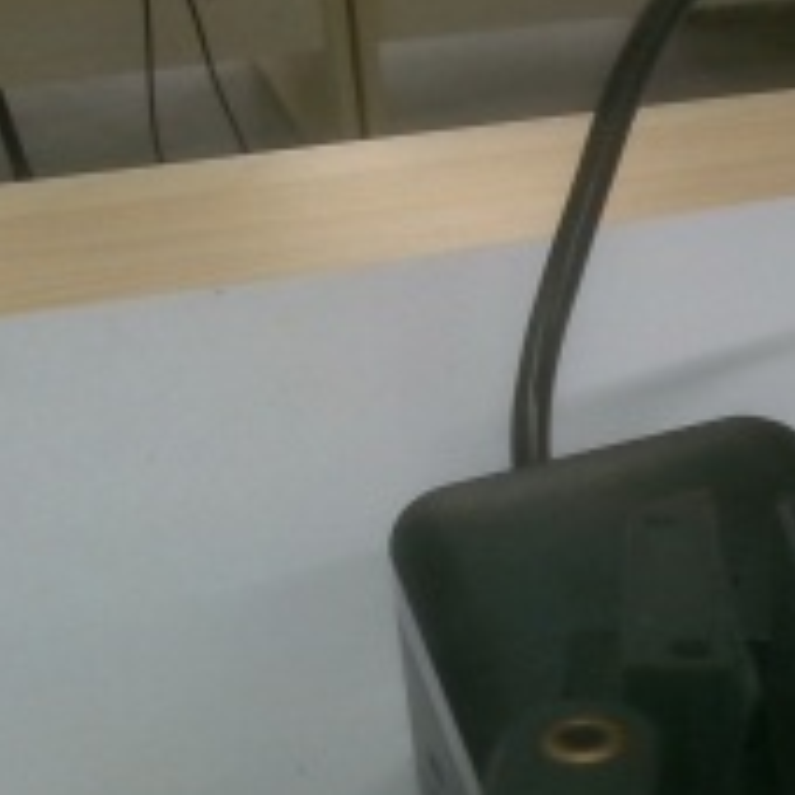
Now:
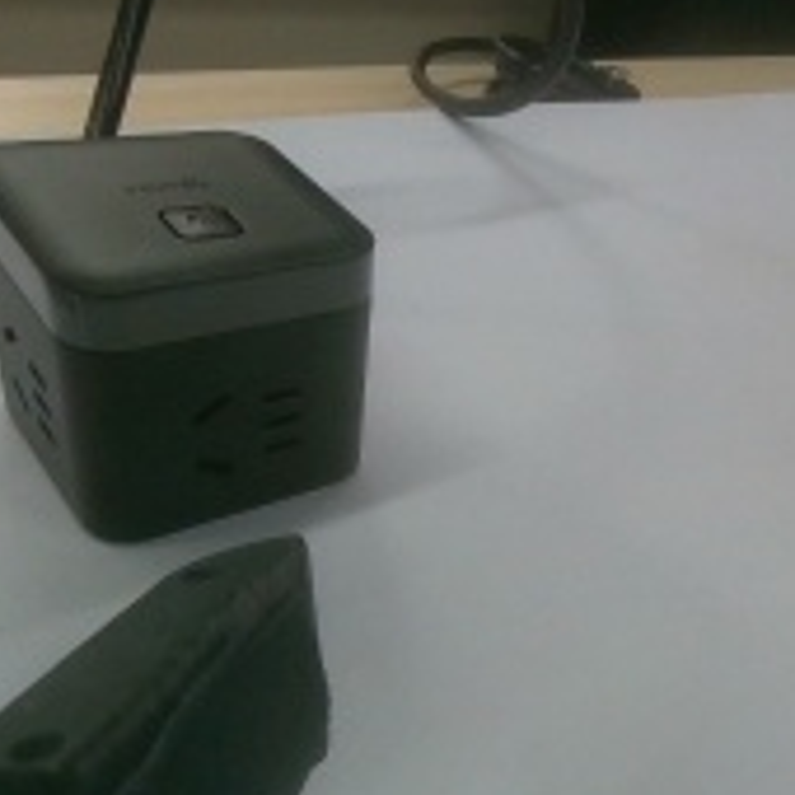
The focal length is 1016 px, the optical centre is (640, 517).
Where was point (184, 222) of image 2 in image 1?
hidden
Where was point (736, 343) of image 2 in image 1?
out of view
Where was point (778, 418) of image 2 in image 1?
out of view
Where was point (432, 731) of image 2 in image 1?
out of view
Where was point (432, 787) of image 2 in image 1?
out of view
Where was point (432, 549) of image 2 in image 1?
out of view
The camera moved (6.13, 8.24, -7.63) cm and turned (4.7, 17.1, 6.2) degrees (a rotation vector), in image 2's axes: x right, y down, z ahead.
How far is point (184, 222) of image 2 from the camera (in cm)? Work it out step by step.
Same point in image 1: hidden, so can't triangulate
Estimated depth ≈ 18.5 cm
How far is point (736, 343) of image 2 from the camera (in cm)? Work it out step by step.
Same point in image 1: out of view, so can't triangulate
Estimated depth ≈ 31.6 cm
